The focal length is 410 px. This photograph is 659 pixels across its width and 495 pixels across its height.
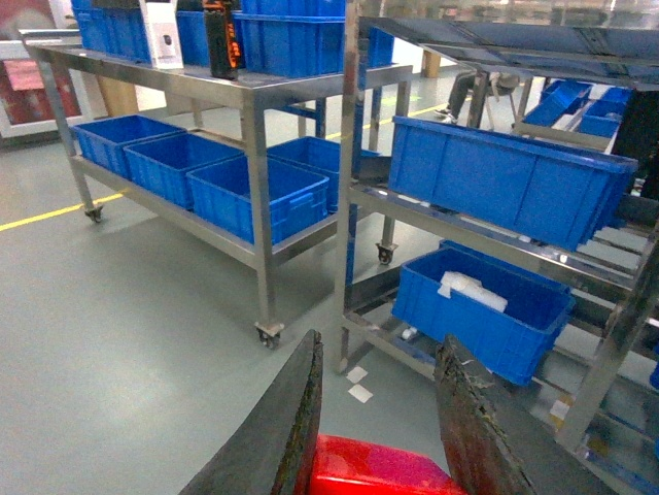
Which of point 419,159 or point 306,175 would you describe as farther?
point 306,175

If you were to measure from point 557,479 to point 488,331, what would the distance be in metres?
1.085

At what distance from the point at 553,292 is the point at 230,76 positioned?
1.152 metres

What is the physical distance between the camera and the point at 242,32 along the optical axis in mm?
1344

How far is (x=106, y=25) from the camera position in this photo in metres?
1.664

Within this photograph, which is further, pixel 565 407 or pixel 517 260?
pixel 565 407

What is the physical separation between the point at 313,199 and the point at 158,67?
2.280 feet

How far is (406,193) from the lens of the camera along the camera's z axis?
1016 millimetres

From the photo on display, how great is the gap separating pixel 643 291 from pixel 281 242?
3.222 ft

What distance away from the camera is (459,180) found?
91.8 centimetres

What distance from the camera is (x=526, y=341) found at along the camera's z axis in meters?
1.010

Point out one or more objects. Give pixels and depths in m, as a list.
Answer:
- shelf (498, 243): 0.838 m
- red block (376, 469): 0.081 m

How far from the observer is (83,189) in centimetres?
219.7

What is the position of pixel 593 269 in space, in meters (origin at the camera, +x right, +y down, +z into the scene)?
(0.481, 0.024, 0.770)

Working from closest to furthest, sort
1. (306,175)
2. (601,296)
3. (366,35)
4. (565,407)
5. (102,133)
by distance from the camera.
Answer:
(601,296)
(366,35)
(565,407)
(306,175)
(102,133)

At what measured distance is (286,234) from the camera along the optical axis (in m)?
1.396

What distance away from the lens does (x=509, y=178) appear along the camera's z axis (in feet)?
2.775

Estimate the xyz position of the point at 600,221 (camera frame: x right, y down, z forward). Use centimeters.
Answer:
(54.1, -7.3, 84.2)
